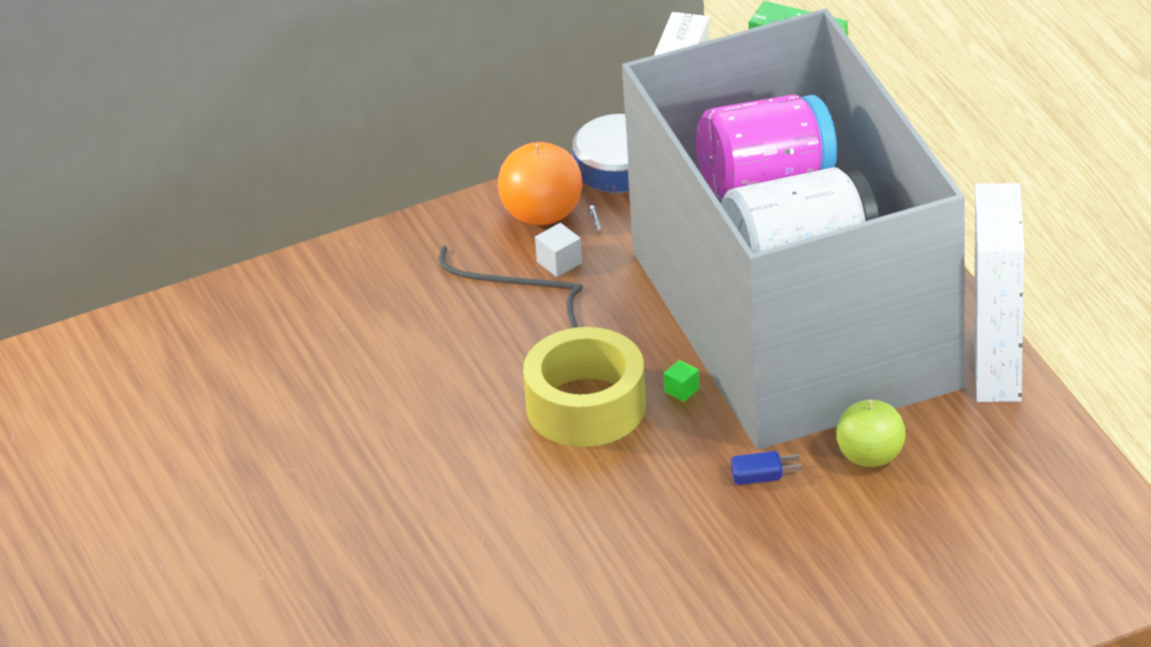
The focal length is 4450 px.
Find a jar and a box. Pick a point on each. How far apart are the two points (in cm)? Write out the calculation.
Jar: at (764, 142), depth ~ 395.3 cm
Box: at (998, 292), depth ~ 386.9 cm
Difference in the image plane ~ 24.1 cm
Depth difference = 395.3 - 386.9 = 8.4 cm
Straight-line distance = sqrt(difference in the image plane**2 + depth difference**2) = sqrt(24.1**2 + 8.4**2) = 25.5 cm
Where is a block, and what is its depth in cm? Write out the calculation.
Pixel: (558, 250)
Edge pixels: (538, 261), (579, 238)
Span in pixels = sqrt((579 - 538)**2 + (261 - 238)**2) = 47 px
Physical span ~ 4.5 cm
Distance = focal length * physical span / span in pixels = 4450 * 4.5 / 47 = 426.1 cm
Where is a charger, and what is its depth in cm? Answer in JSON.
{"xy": [761, 467], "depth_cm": 388.0}
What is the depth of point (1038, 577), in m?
3.78
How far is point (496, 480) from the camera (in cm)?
391.0
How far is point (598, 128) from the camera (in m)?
4.23
